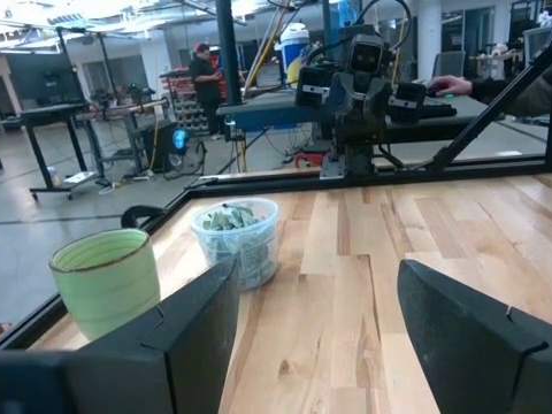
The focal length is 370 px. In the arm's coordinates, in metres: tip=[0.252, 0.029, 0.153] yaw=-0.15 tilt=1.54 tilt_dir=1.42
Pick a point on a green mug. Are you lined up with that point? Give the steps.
Green mug: pixel (105, 308)
Spot straight below the gripper: below the picture
Offset right in the picture ~ -0.167 m
Offset up in the picture ~ 0.151 m
Picture right, in the arm's axes = (cos(yaw), sin(yaw)) = (cos(-0.15), sin(-0.15)) = (0.989, -0.149)
Picture up, in the arm's axes = (-sin(yaw), cos(yaw)) = (0.149, 0.989)
Move = offset right * picture right + offset up * picture up = -0.167 * (0.989, -0.149) + 0.151 * (0.149, 0.989) = (-0.143, 0.174) m
Goal = tip + move = (0.252, 0.029) + (-0.143, 0.174) = (0.109, 0.203) m
Length of the move = sqrt((-0.143)**2 + 0.174**2) = 0.225 m
Lined up (within 0.02 m)? 0.225 >= 0.02, so no
